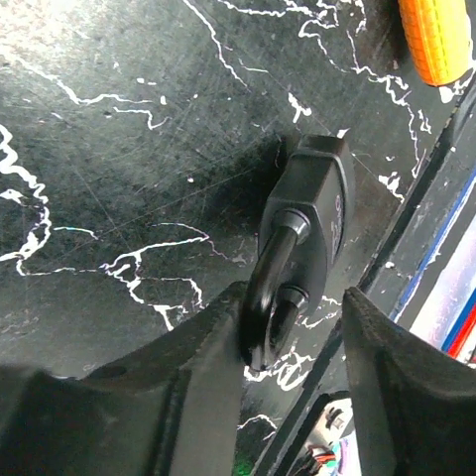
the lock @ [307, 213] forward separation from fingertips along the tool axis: 1.8 cm
